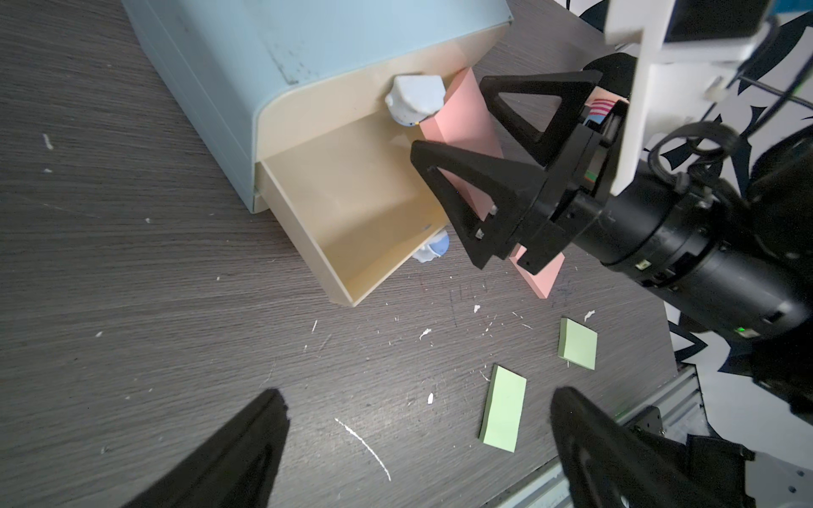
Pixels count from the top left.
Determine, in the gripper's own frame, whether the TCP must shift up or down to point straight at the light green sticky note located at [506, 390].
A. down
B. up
A

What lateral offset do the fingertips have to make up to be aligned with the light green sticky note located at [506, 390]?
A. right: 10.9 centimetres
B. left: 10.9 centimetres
A

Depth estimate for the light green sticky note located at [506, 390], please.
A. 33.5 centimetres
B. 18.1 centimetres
A

